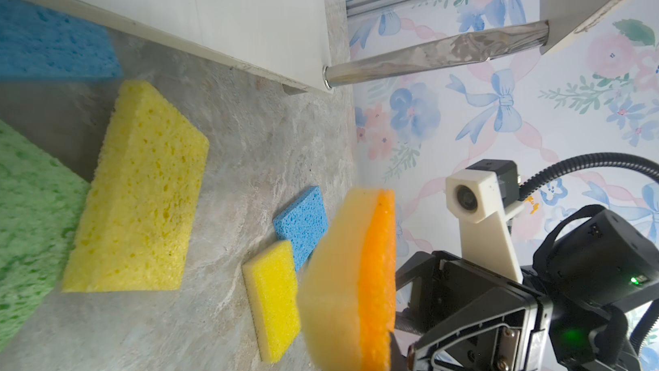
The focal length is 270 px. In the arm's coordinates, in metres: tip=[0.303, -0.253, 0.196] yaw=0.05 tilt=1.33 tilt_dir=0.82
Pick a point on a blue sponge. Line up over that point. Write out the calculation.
Blue sponge: at (301, 224)
Spot straight below the gripper: (42, 323)
Gap right in the picture: about 0.244 m
Gap up in the picture: about 0.089 m
Picture right, in the arm's axes = (cos(yaw), sin(yaw)) = (cos(0.05), sin(0.05)) = (0.999, 0.050)
Picture up, in the arm's axes = (-sin(yaw), cos(yaw)) = (-0.050, 0.999)
Move = gap right * picture right + gap up * picture up = 0.244 * (0.999, 0.050) + 0.089 * (-0.050, 0.999) = (0.239, 0.101) m
New position = tip + move = (0.303, -0.253) + (0.239, 0.101) = (0.542, -0.152) m
Length of the move = sqrt(0.239^2 + 0.101^2) = 0.259 m
Already lined up (within 0.02 m)? 0.259 >= 0.02, so no
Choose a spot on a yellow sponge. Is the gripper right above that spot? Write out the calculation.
Yellow sponge: at (128, 254)
Spot straight below the gripper: (42, 323)
Gap right in the picture: about 0.015 m
Gap up in the picture: about 0.035 m
Picture right, in the arm's axes = (cos(yaw), sin(yaw)) = (cos(0.05), sin(0.05)) = (0.999, 0.050)
Picture up, in the arm's axes = (-sin(yaw), cos(yaw)) = (-0.050, 0.999)
Move = gap right * picture right + gap up * picture up = 0.015 * (0.999, 0.050) + 0.035 * (-0.050, 0.999) = (0.013, 0.036) m
New position = tip + move = (0.303, -0.253) + (0.013, 0.036) = (0.316, -0.217) m
Length of the move = sqrt(0.013^2 + 0.036^2) = 0.038 m
Lined up (within 0.02 m)? 0.038 >= 0.02, so no
